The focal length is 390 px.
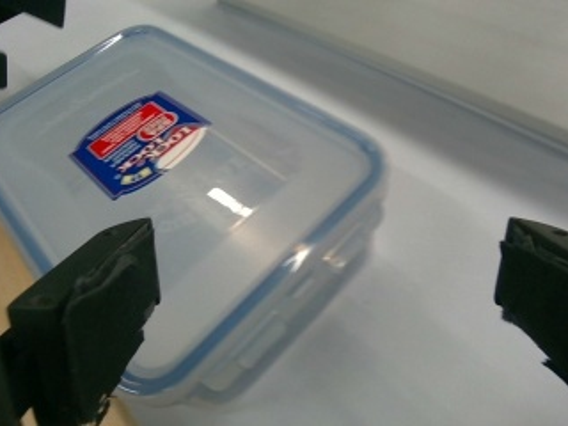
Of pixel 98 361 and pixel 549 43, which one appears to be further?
pixel 549 43

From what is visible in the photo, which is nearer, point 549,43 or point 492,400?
point 492,400

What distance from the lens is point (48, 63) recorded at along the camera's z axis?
36.8 cm

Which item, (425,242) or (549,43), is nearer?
(425,242)

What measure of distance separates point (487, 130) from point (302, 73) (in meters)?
0.137

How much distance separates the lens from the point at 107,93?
7.94 inches

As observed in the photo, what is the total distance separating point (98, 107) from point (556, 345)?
0.685ft

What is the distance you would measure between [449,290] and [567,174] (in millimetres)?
96

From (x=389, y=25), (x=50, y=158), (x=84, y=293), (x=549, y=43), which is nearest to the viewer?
(x=84, y=293)

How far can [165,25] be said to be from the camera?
0.369m

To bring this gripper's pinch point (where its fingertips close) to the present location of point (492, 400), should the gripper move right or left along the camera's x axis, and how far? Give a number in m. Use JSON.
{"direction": "right", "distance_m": 0.072}

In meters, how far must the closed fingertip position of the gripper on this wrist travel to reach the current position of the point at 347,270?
0.088

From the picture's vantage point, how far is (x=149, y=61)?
0.209 meters

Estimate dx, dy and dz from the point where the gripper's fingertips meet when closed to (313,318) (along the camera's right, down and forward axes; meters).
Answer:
(0.002, 0.044, 0.072)

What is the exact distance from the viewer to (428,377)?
160 millimetres

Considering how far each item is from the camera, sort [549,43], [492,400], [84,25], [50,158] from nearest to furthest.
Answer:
[492,400] < [50,158] < [549,43] < [84,25]

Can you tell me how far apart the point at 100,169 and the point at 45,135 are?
43 millimetres

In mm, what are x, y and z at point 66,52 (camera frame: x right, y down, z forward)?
(-208, -154, 373)

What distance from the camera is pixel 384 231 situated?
0.203m

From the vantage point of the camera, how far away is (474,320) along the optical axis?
16.9 cm

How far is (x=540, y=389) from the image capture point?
0.492 feet

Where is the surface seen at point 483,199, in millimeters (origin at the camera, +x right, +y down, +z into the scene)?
(107, -7, 203)

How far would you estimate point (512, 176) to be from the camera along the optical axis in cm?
20.7

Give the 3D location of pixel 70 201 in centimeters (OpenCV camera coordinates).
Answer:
(-9.5, -0.5, 17.3)

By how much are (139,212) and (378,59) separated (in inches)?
7.65

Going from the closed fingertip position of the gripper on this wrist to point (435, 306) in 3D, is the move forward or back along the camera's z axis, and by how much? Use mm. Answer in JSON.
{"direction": "forward", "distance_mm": 64}

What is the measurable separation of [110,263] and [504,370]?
0.524 ft
